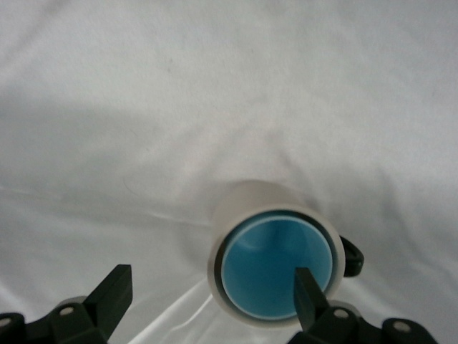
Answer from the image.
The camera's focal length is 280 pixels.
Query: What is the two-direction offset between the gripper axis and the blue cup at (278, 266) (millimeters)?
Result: right by 50mm / down by 22mm
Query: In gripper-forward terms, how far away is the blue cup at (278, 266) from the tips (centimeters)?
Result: ~7.1cm
